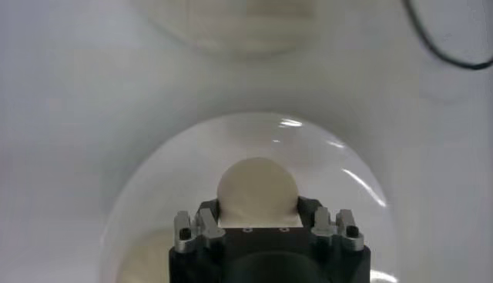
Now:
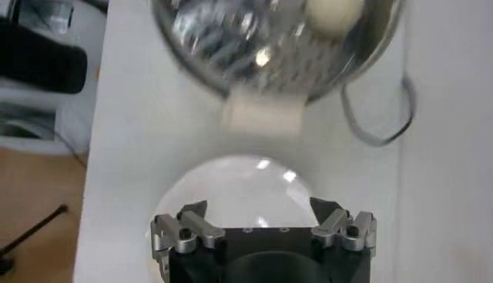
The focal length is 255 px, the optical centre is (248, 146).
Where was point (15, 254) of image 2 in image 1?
out of view
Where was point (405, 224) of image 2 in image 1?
out of view
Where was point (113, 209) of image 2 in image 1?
[41, 228]
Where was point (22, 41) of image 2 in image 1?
out of view
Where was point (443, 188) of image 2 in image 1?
out of view
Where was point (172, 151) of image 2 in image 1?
[127, 122]
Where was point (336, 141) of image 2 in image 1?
[392, 78]
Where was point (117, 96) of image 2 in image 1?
[21, 38]
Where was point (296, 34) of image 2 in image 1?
out of view
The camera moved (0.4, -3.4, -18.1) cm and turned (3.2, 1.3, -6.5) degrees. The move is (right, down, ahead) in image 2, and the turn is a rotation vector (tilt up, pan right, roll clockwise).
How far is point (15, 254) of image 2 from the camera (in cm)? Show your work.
Match in image 1: out of view, so can't triangulate
Depth by eye ≈ 100.7 cm
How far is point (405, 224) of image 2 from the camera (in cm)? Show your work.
Match in image 1: out of view, so can't triangulate
Depth by eye ≈ 50.3 cm
